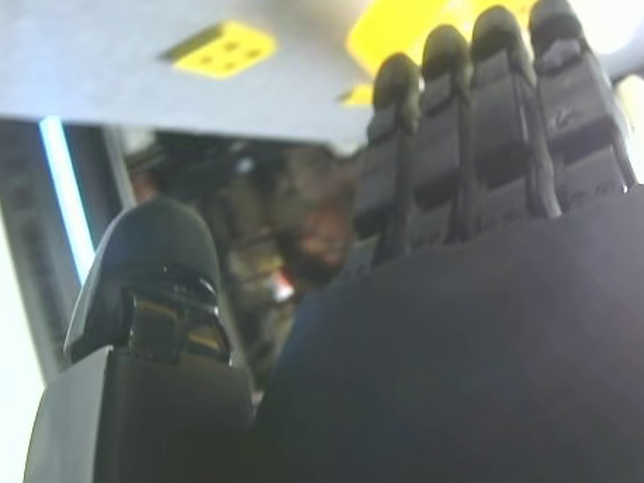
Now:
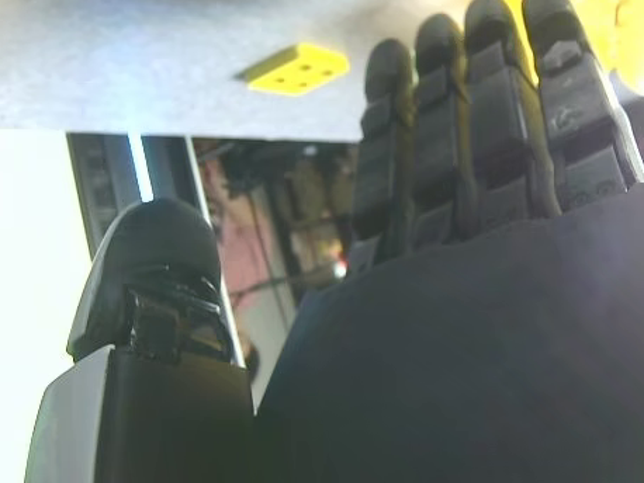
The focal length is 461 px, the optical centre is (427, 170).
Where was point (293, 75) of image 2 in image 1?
[219, 55]
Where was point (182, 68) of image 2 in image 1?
[105, 44]
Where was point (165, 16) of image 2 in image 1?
out of view
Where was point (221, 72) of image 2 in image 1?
[146, 50]
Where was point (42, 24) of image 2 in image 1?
out of view
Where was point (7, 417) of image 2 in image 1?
out of view
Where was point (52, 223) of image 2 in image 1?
out of view
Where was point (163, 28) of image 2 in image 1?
[87, 0]
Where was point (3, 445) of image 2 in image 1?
out of view
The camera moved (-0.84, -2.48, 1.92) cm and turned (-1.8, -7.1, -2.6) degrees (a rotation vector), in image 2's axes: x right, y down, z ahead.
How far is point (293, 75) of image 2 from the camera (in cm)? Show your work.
Same point in image 1: (219, 55)
Lens distortion: small
Without the rotation = (219, 55) rotated by (1.8, 7.1, 2.6) degrees = (288, 37)
Disparity in y = 37 − 75 = -38 px
Pixels from centre = 37 − 170 = -133 px
Depth = (focal length × move down − pixels from centre × move ahead) ÷ disparity = (461 × (-2.48) − (-133) × 1.92) ÷ (-38) = (-1143.28 − (-255.36)) ÷ (-38) = -887.92 ÷ (-38) = 23.4 cm
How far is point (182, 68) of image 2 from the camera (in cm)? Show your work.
Same point in image 1: (105, 44)
Lens distortion: small
Without the rotation = (105, 44) rotated by (1.8, 7.1, 2.6) degrees = (187, 26)
Disparity in y = 26 − 68 = -42 px
Pixels from centre = 26 − 170 = -144 px
Depth = (focal length × move down − pixels from centre × move ahead) ÷ disparity = (461 × (-2.48) − (-144) × 1.92) ÷ (-42) = (-1143.28 − (-276.48)) ÷ (-42) = -866.8 ÷ (-42) = 20.6 cm
